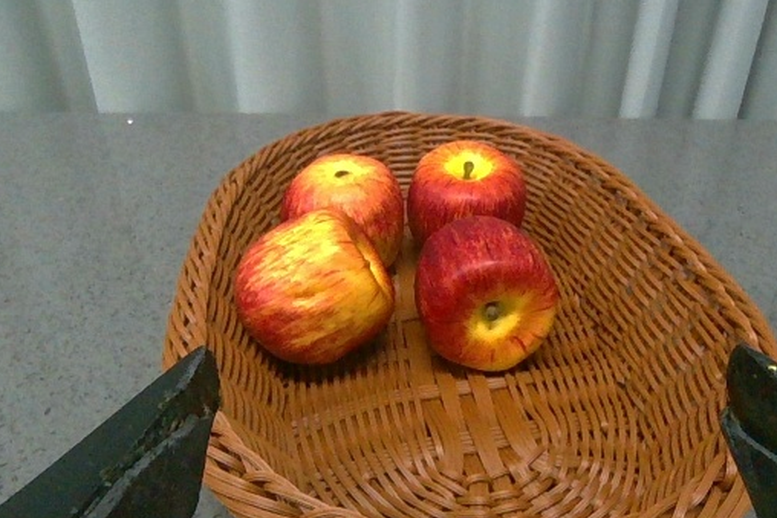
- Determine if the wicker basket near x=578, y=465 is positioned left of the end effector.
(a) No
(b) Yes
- (a)
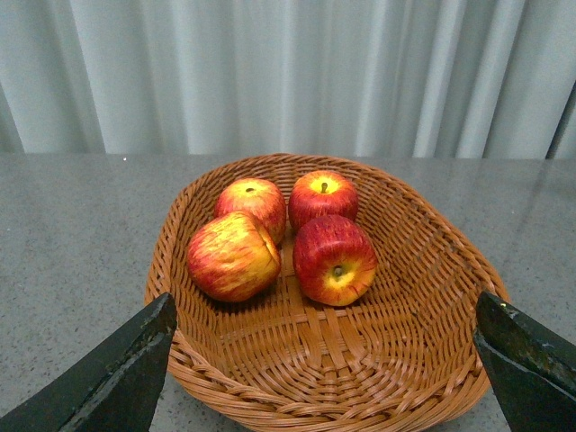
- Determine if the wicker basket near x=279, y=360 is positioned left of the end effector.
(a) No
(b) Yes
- (b)
